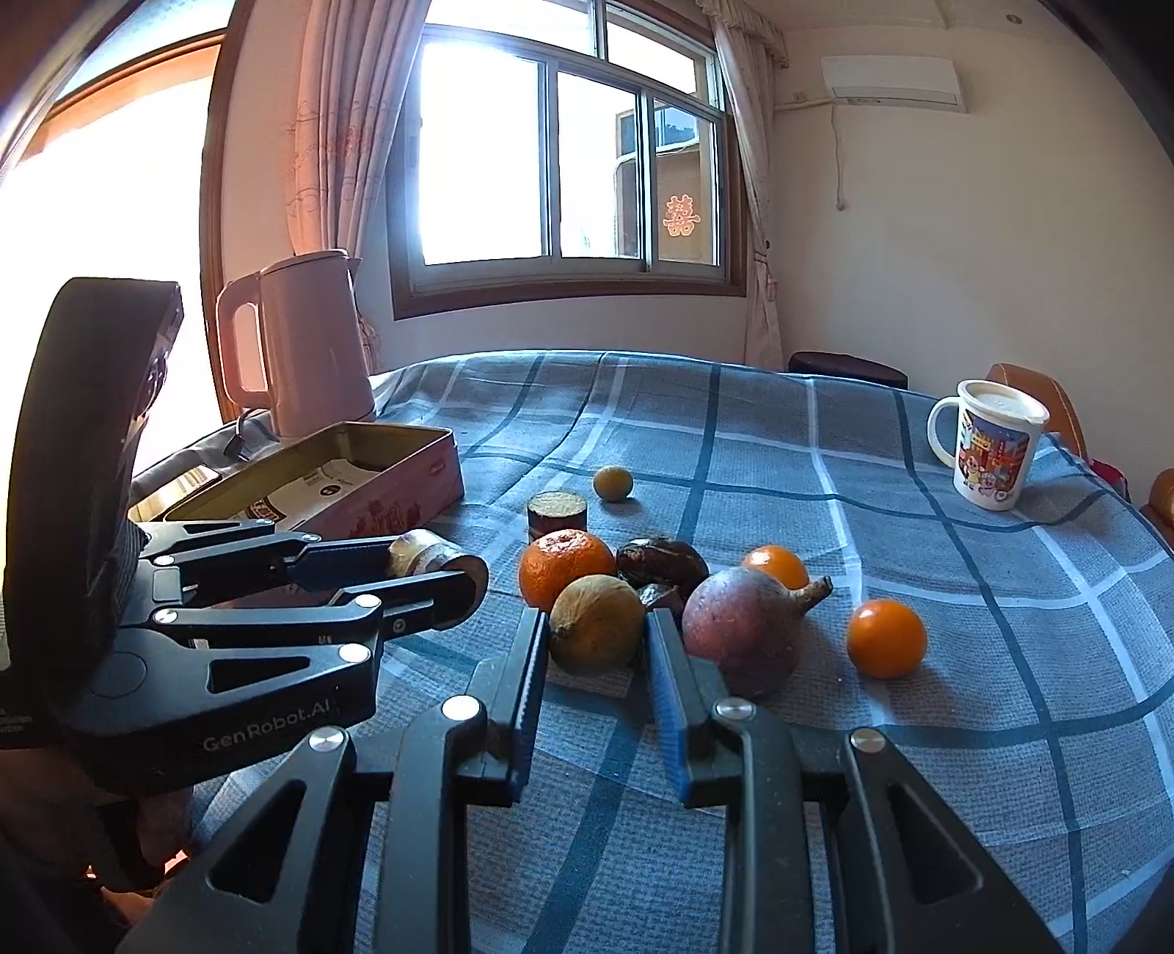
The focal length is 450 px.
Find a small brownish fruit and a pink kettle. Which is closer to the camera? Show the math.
Small brownish fruit: at (596, 617), depth ≈ 11.3 cm
Pink kettle: at (315, 385), depth ≈ 44.3 cm
Compare the depths: 11.3 < 44.3
Closer: small brownish fruit
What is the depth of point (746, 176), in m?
1.785
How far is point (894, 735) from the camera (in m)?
0.132
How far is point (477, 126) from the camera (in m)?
1.075
